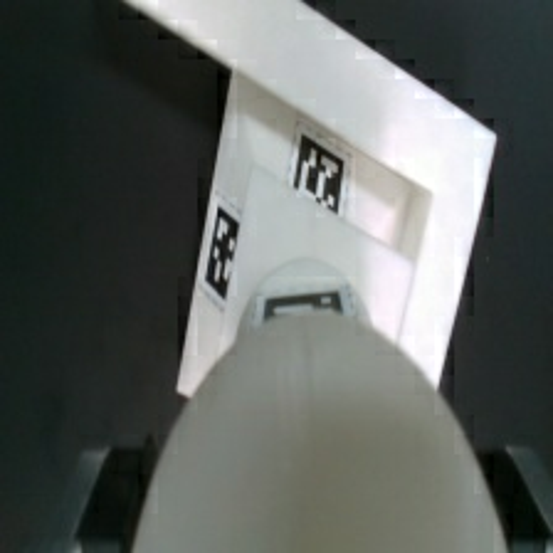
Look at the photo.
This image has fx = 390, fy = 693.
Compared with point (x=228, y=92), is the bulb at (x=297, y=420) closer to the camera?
Yes
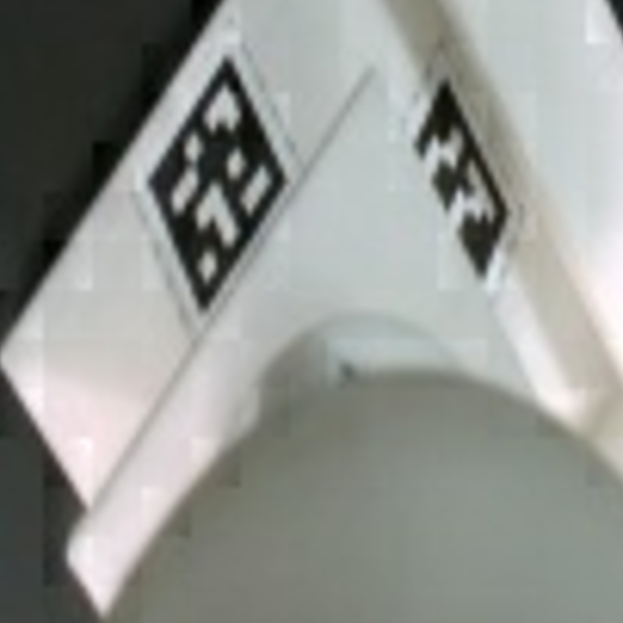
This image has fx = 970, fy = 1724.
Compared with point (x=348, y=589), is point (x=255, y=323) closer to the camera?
No
